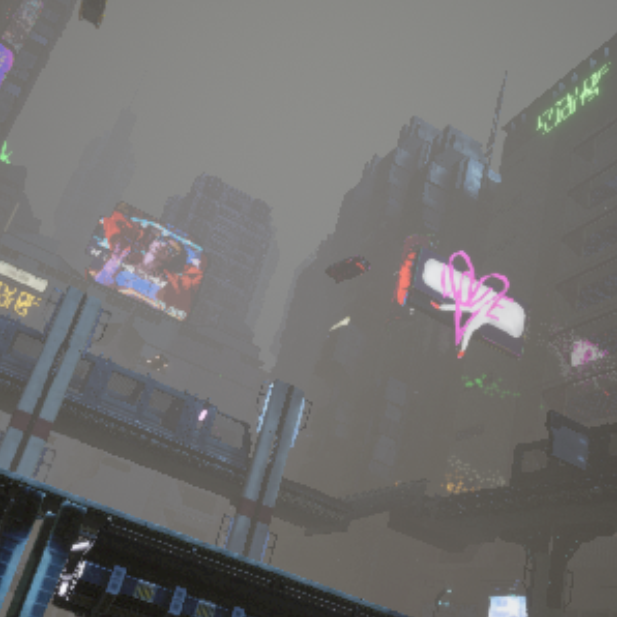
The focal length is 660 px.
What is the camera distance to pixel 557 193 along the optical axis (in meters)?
79.4

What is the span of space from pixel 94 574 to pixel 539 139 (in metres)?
86.0

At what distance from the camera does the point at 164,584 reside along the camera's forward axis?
12963 millimetres

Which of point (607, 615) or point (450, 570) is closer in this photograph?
point (607, 615)

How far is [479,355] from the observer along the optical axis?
77297mm

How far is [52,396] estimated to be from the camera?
3500cm

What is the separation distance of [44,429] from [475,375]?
5306cm

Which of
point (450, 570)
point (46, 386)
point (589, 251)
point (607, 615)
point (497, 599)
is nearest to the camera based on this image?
point (46, 386)

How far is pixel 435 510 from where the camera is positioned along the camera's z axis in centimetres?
4552

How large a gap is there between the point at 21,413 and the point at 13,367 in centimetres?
323

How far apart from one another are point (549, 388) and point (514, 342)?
23.4ft

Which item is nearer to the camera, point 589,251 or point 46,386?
point 46,386

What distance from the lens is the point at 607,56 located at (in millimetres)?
84011

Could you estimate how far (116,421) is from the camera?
37.3 meters

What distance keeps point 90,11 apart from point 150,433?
3073 cm

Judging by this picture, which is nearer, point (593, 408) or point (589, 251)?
point (593, 408)

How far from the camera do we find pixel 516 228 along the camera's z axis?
273 ft

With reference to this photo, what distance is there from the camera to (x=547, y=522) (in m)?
41.3

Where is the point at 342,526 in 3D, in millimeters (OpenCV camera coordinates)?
(2063, 14453, 42125)

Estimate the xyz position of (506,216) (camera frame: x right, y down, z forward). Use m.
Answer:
(22.96, -10.03, 86.53)

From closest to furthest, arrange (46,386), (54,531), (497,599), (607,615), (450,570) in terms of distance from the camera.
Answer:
1. (54,531)
2. (46,386)
3. (607,615)
4. (497,599)
5. (450,570)

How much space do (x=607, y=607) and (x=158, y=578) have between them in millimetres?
46181

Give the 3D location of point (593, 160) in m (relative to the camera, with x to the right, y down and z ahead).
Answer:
(29.06, -14.48, 77.75)
